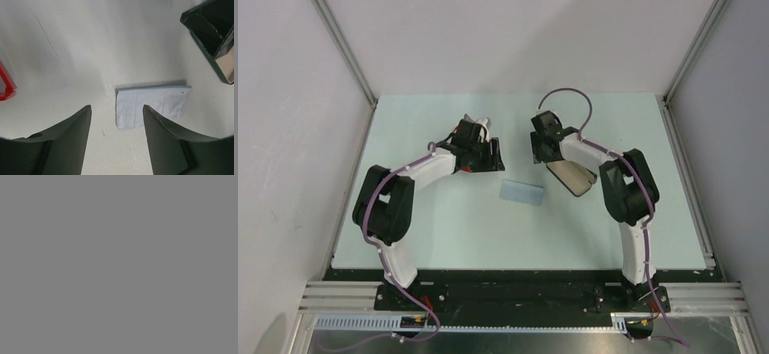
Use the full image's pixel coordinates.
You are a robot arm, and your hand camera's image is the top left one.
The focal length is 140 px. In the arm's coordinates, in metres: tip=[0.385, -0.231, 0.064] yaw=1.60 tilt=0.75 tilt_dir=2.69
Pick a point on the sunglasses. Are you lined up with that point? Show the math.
Sunglasses: at (6, 81)
Where the gripper would land if lowered straight down: (102, 94)
Gap right in the picture ≈ -0.097 m
Gap up in the picture ≈ 0.029 m
Picture right, in the arm's axes = (cos(yaw), sin(yaw)) = (cos(1.60), sin(1.60)) = (-0.029, 1.000)
Picture up, in the arm's axes = (-sin(yaw), cos(yaw)) = (-1.000, -0.029)
Move = gap right × picture right + gap up × picture up = -0.097 × (-0.029, 1.000) + 0.029 × (-1.000, -0.029) = (-0.026, -0.098) m
New position = tip + move = (0.385, -0.231) + (-0.026, -0.098) = (0.359, -0.329) m
Distance to move = √((-0.026)² + (-0.098)²) = 0.101 m
Lined up (within 0.02 m)? 0.101 ≥ 0.02, so no
